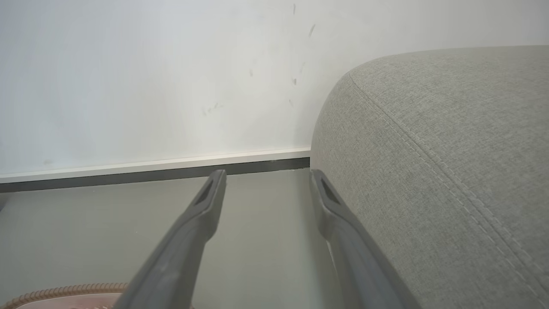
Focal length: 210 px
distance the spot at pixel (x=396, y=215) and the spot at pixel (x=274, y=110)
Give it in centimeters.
They're about 35.7 centimeters apart.

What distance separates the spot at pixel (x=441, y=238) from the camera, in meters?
Its depth is about 0.122 meters.

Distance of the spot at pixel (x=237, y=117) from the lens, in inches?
Its depth is about 18.3 inches.

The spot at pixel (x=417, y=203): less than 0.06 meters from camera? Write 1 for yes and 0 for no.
0

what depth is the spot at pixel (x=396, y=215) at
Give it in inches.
I'd estimate 6.1 inches.

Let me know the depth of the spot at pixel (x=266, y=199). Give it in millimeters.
The spot at pixel (x=266, y=199) sits about 516 millimeters away.

